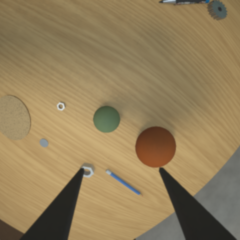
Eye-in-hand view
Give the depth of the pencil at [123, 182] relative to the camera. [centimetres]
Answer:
About 30.5 centimeters
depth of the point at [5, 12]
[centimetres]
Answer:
About 18.4 centimeters
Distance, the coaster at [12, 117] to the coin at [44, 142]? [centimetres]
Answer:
About 8.2 centimeters
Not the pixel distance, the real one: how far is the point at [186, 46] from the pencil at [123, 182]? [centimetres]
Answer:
About 28.8 centimeters
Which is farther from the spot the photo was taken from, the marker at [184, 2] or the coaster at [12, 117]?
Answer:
The coaster
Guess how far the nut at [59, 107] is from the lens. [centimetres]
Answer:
About 25.0 centimeters
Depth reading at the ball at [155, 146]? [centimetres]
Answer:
About 21.6 centimeters
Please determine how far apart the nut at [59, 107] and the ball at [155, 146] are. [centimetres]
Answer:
About 16.9 centimeters
